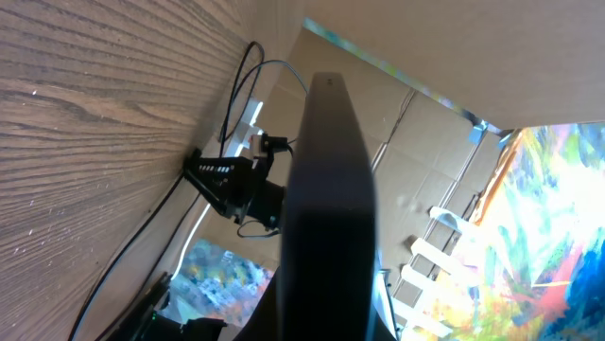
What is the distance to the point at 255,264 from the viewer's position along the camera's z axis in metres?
1.144

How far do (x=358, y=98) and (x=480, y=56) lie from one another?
425 mm

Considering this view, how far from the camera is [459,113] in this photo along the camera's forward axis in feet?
3.592

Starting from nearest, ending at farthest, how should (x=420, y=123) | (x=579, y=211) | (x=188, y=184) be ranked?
(x=188, y=184) → (x=420, y=123) → (x=579, y=211)

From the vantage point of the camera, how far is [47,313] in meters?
0.236

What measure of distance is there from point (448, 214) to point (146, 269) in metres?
1.033

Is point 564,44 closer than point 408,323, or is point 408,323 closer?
point 564,44

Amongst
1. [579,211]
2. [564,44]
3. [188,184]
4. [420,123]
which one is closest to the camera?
[188,184]

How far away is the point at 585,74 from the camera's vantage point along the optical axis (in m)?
0.592

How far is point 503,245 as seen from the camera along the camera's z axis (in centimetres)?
118.3

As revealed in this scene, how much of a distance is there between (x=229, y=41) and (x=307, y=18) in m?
0.718

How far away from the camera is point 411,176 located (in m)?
1.119

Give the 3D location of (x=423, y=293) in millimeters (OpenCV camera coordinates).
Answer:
(466, 474, 1190)

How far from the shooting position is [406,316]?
1.202m

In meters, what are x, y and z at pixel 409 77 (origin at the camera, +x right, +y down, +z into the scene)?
(0.365, -0.321, 1.049)

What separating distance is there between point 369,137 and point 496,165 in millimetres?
496

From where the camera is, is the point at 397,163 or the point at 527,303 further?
the point at 527,303

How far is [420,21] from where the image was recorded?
0.684 m

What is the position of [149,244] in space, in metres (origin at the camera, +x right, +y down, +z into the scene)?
(-0.220, 0.105, 0.438)

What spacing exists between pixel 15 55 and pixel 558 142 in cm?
146.8

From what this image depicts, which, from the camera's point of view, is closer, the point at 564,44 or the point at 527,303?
the point at 564,44

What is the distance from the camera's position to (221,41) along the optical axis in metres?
0.325

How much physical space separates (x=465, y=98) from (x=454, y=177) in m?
0.293
